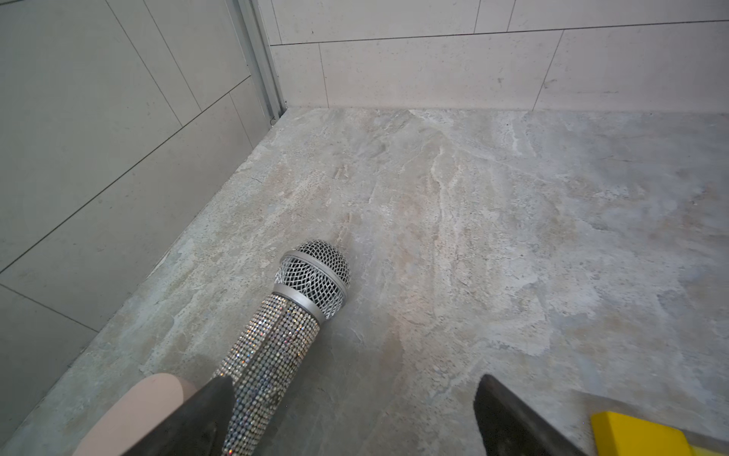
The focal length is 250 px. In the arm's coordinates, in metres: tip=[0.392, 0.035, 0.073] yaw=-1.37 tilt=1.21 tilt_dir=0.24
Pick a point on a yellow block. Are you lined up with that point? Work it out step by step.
Yellow block: at (626, 436)
Spot straight below the gripper: (366, 418)
Offset right in the picture ~ 0.120 m
Offset up in the picture ~ -0.011 m
Picture right, in the arm's axes = (cos(yaw), sin(yaw)) = (cos(-1.37), sin(-1.37)) = (0.199, -0.980)
Picture up, in the arm's axes = (-sin(yaw), cos(yaw)) = (0.980, 0.199)
Move = offset right * picture right + offset up * picture up = 0.120 * (0.199, -0.980) + (-0.011) * (0.980, 0.199) = (0.013, -0.120) m
Target = tip + move = (0.392, 0.035) + (0.013, -0.120) = (0.405, -0.085) m
Distance to move = sqrt(0.013**2 + (-0.120)**2) = 0.121 m
Lined up (within 0.02 m)? 0.121 >= 0.02, so no
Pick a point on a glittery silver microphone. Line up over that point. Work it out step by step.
Glittery silver microphone: at (262, 361)
Spot straight below the gripper: (366, 418)
Offset right in the picture ~ -0.049 m
Offset up in the picture ~ 0.017 m
Picture right, in the arm's axes = (cos(yaw), sin(yaw)) = (cos(-1.37), sin(-1.37)) = (0.199, -0.980)
Picture up, in the arm's axes = (-sin(yaw), cos(yaw)) = (0.980, 0.199)
Move = offset right * picture right + offset up * picture up = -0.049 * (0.199, -0.980) + 0.017 * (0.980, 0.199) = (0.007, 0.051) m
Target = tip + move = (0.392, 0.035) + (0.007, 0.051) = (0.399, 0.086) m
Distance to move = sqrt(0.007**2 + 0.051**2) = 0.051 m
Lined up before moving (within 0.02 m)? 0.051 >= 0.02, so no
